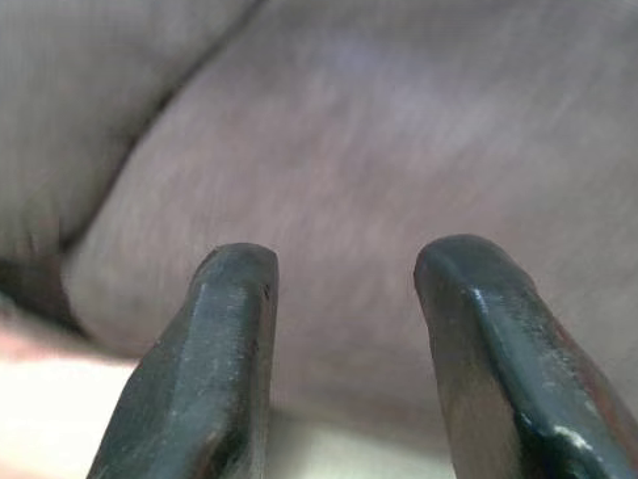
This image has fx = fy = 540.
What is the distance between the camera and the pink pillow @ <9, 377>, in centimeters?
=> Approximately 56.0 cm.
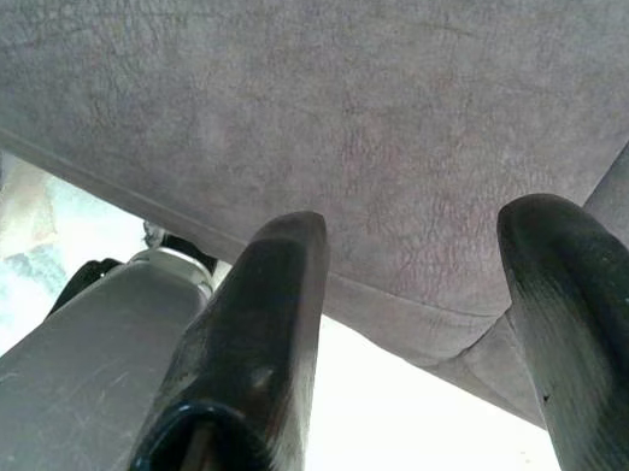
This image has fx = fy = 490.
What is the distance between the camera and the silver robot limb @ <65, 375>, in centimeters?
=> Approximately 15.8 cm.
